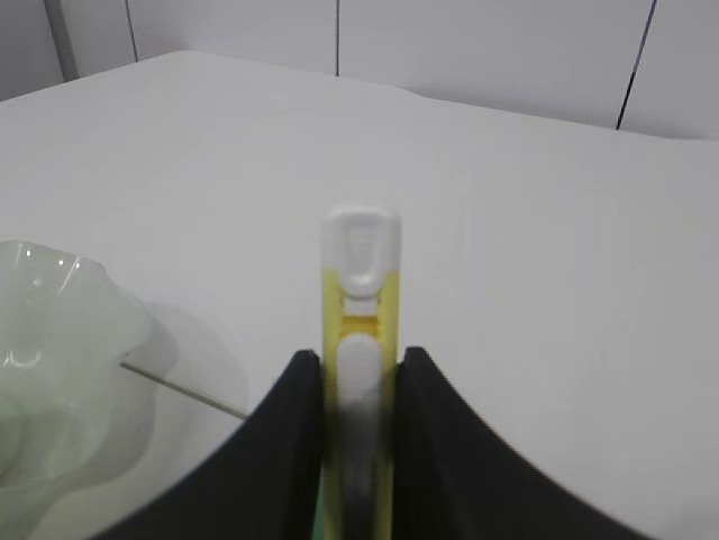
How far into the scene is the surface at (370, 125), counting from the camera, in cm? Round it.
About 67 cm.

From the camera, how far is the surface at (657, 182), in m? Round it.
About 0.55 m.

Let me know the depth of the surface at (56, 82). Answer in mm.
About 1022 mm.

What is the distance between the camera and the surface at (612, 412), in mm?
About 301 mm.

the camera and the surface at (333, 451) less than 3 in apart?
No.

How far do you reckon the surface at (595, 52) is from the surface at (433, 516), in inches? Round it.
About 28 in.

